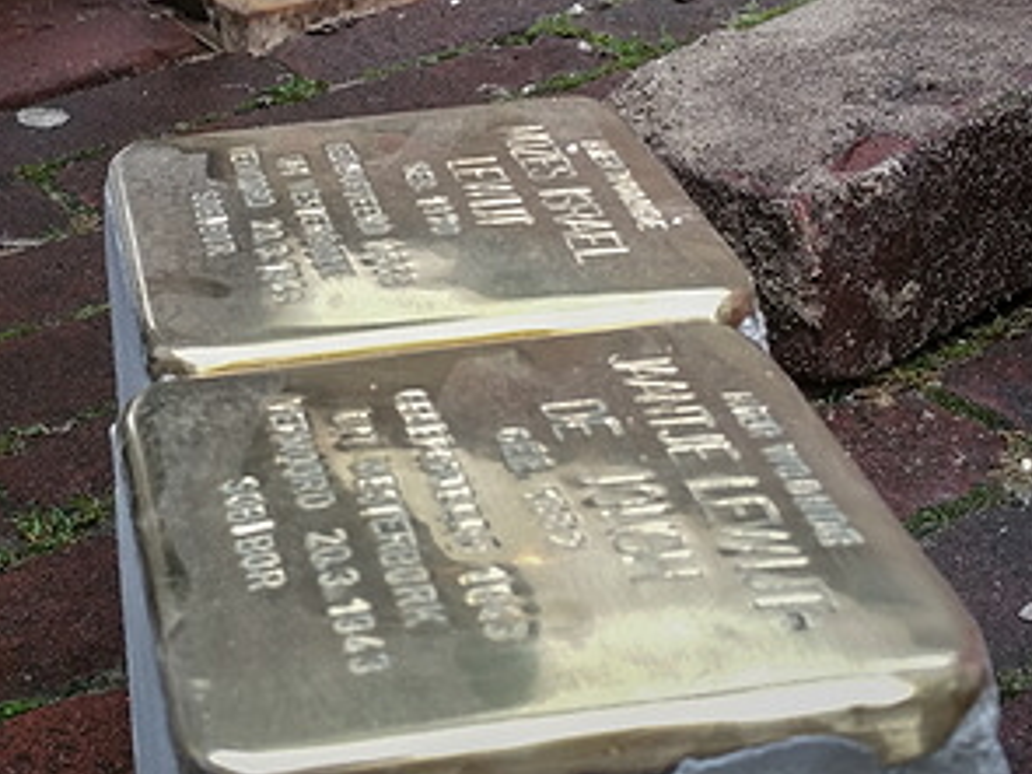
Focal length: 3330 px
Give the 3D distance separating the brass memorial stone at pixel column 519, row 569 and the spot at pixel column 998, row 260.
About 23.4 centimeters
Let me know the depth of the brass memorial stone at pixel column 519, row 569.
About 47.0 centimeters
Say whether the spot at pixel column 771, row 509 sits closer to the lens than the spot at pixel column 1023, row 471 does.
Yes
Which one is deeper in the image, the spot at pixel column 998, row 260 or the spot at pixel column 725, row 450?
The spot at pixel column 998, row 260
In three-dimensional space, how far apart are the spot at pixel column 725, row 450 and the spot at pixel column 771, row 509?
About 1.5 centimeters
